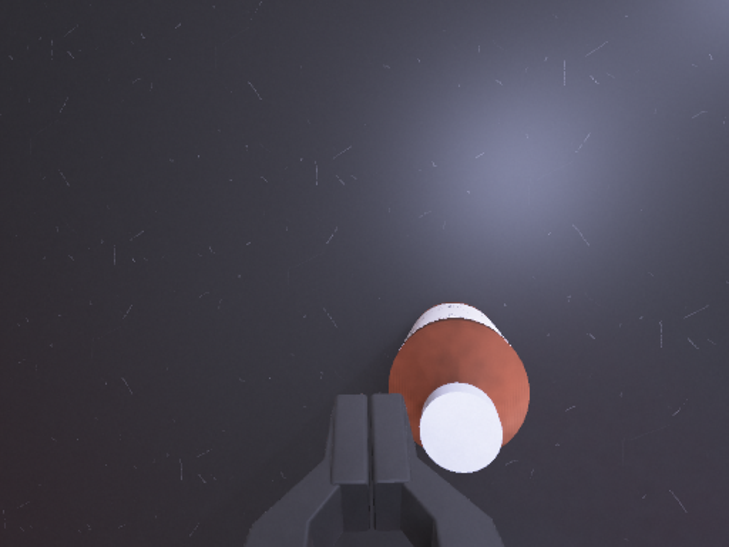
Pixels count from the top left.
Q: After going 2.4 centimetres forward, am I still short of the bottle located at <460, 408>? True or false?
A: false
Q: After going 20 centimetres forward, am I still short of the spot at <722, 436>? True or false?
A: false
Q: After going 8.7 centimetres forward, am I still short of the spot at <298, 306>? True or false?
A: true
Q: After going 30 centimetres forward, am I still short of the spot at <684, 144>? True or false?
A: false
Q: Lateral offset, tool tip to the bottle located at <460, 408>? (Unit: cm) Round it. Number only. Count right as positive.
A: 3
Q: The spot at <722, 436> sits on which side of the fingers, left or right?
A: right
